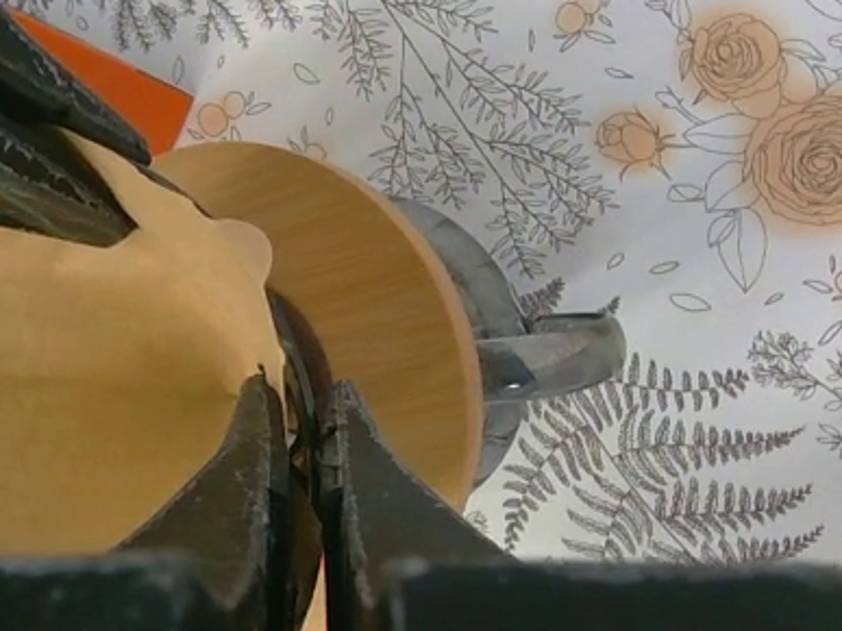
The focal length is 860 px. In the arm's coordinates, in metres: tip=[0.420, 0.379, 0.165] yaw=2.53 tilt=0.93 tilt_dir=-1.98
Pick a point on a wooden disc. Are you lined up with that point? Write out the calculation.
Wooden disc: pixel (375, 294)
Going straight down, the gripper lands at: (424, 358)
Gap right in the picture ~ 0.008 m (measured in the arm's xy plane; from this camera angle, the point appears left of the landing spot)
Gap up in the picture ~ 0.019 m
Picture right, in the arm's axes = (cos(yaw), sin(yaw)) = (cos(2.53), sin(2.53)) = (-0.819, 0.574)
Picture up, in the arm's axes = (-sin(yaw), cos(yaw)) = (-0.574, -0.819)
Move = gap right * picture right + gap up * picture up = 0.008 * (-0.819, 0.574) + 0.019 * (-0.574, -0.819) = (-0.017, -0.011) m
Target = tip + move = (0.420, 0.379) + (-0.017, -0.011) = (0.403, 0.368) m
Length of the move = sqrt((-0.017)**2 + (-0.011)**2) = 0.02025 m
Lined up (within 0.02 m)? 0.02025 >= 0.02, so no
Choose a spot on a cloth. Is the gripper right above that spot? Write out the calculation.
Cloth: pixel (679, 29)
Going straight down, the gripper lands at: (424, 358)
Gap right in the picture ~ 0.084 m
Gap up in the picture ~ 0.105 m
Picture right, in the arm's axes = (cos(yaw), sin(yaw)) = (cos(2.53), sin(2.53)) = (-0.819, 0.574)
Picture up, in the arm's axes = (-sin(yaw), cos(yaw)) = (-0.574, -0.819)
Move = gap right * picture right + gap up * picture up = 0.084 * (-0.819, 0.574) + 0.105 * (-0.574, -0.819) = (-0.129, -0.038) m
Target = tip + move = (0.420, 0.379) + (-0.129, -0.038) = (0.291, 0.341) m
Length of the move = sqrt((-0.129)**2 + (-0.038)**2) = 0.134 m
Lined up (within 0.02 m)? 0.134 >= 0.02, so no
